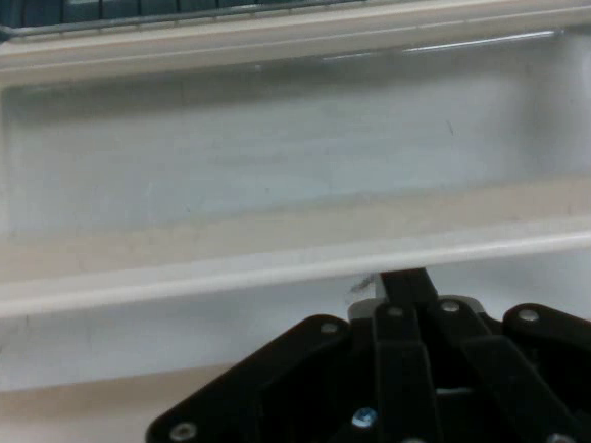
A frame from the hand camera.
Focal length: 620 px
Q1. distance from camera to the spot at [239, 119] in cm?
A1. 37.5

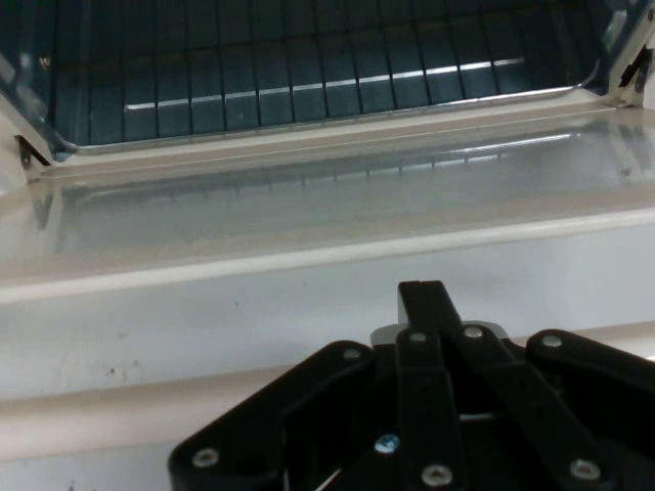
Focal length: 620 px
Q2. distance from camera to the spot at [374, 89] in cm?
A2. 43.4

